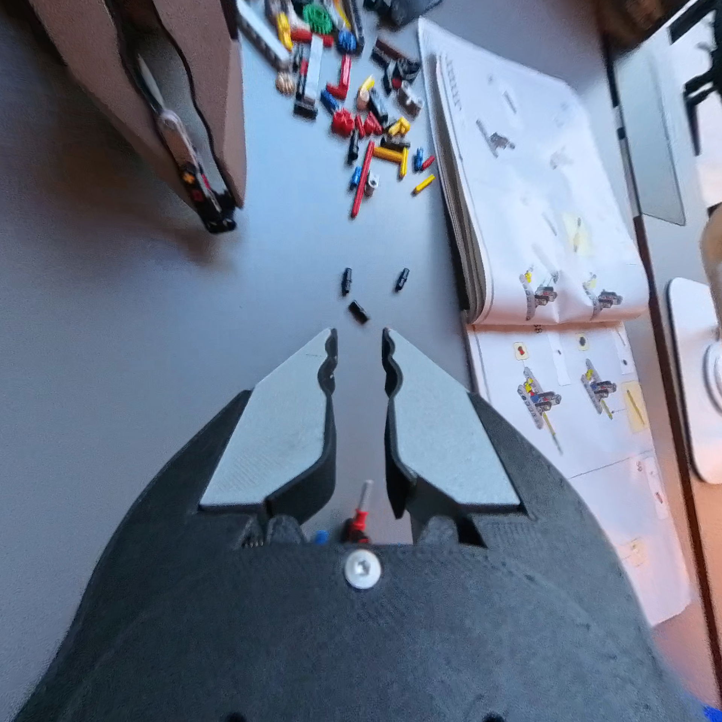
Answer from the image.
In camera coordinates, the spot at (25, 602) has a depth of 4.9 in.
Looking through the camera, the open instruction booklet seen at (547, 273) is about 9.3 in away.
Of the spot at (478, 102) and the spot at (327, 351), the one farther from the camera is the spot at (478, 102).
